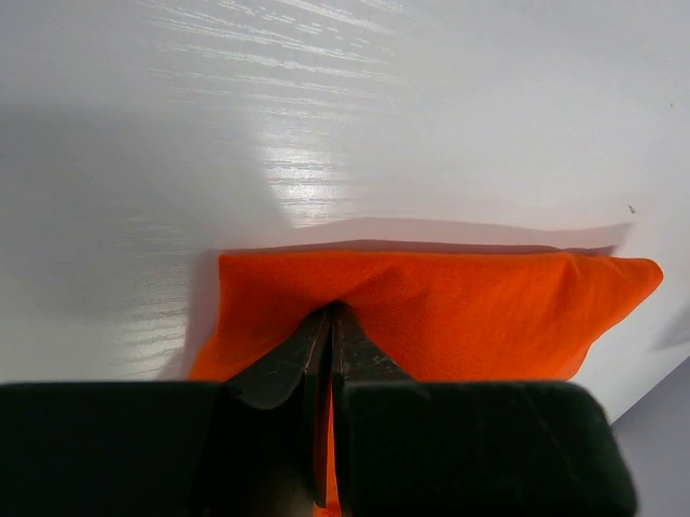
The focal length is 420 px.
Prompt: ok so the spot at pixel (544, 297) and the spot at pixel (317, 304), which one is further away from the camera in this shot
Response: the spot at pixel (544, 297)

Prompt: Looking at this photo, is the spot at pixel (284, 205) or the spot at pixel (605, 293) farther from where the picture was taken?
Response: the spot at pixel (605, 293)

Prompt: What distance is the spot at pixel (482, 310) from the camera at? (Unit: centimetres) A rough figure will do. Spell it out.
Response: eighteen centimetres

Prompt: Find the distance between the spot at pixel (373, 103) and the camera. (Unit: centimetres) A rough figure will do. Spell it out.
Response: eleven centimetres

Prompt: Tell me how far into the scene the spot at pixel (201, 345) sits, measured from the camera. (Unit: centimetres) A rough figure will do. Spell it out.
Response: fourteen centimetres

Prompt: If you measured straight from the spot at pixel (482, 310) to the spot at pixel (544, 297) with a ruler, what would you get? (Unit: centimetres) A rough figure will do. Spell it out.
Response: four centimetres

